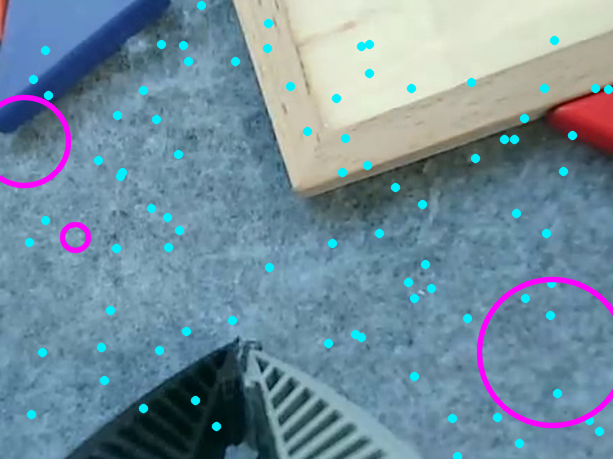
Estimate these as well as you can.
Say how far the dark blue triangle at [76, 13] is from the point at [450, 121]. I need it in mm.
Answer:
About 80 millimeters.
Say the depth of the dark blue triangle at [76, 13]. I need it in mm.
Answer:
About 135 millimeters.
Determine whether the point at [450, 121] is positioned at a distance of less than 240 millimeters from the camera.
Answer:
Yes.
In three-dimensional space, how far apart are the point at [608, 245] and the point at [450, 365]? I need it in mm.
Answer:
About 37 millimeters.
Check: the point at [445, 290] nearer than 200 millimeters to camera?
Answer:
Yes.
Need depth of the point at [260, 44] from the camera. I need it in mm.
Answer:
About 132 millimeters.
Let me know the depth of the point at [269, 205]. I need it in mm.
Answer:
About 134 millimeters.
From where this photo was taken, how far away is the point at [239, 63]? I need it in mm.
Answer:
About 138 millimeters.
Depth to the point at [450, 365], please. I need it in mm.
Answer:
About 127 millimeters.
